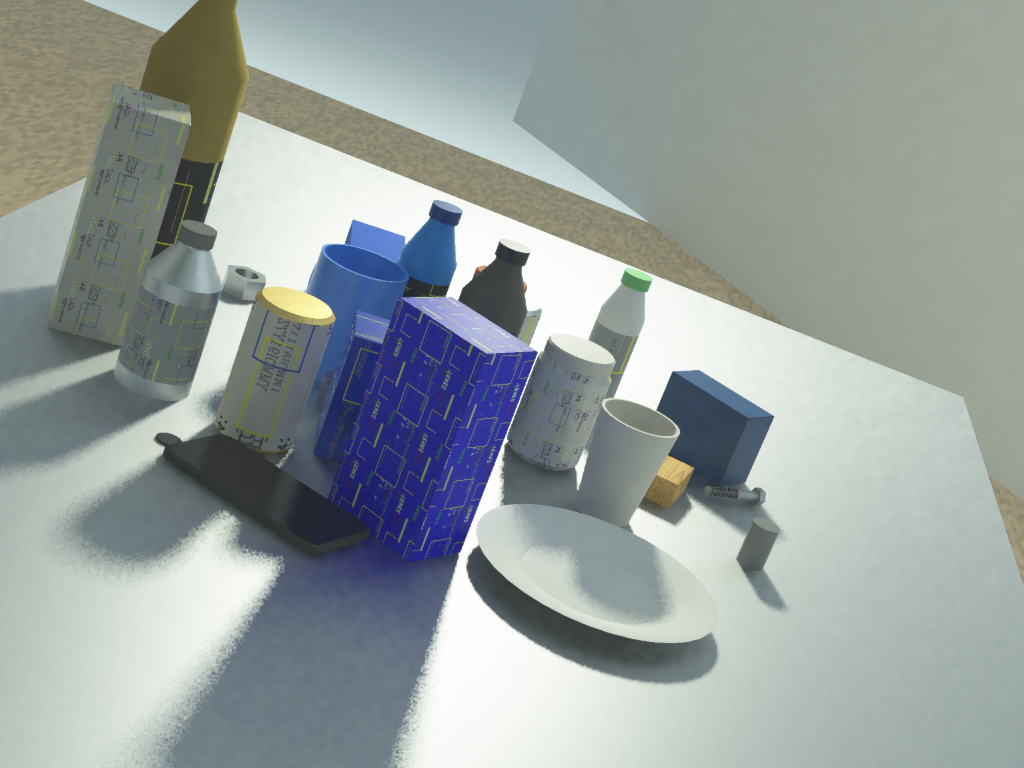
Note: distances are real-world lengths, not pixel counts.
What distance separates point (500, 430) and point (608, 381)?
0.280m

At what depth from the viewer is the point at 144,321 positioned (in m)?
1.425

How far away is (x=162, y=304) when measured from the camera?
1.416 meters

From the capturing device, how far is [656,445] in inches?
59.16

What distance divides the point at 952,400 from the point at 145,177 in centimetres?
126.8

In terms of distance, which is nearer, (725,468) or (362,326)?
(362,326)

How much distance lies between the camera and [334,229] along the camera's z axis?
206.4 cm

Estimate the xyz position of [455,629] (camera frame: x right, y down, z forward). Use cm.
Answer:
(-4.0, 17.6, 126.2)

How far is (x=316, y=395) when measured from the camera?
5.165 feet

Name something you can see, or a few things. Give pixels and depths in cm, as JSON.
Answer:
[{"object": "bolt", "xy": [739, 494], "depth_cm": 169.5}, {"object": "cup", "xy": [623, 459], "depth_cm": 150.7}]

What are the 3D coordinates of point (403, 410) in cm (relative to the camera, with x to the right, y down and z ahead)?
(-8.2, 2.0, 132.7)

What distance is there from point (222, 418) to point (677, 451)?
52.1 centimetres

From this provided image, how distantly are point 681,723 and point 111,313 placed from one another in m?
0.607

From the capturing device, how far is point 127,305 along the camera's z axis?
1.505m

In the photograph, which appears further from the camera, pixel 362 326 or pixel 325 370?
pixel 325 370

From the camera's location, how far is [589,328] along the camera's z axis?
6.761ft

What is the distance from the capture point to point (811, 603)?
1537 mm

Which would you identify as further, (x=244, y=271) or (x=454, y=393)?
(x=244, y=271)
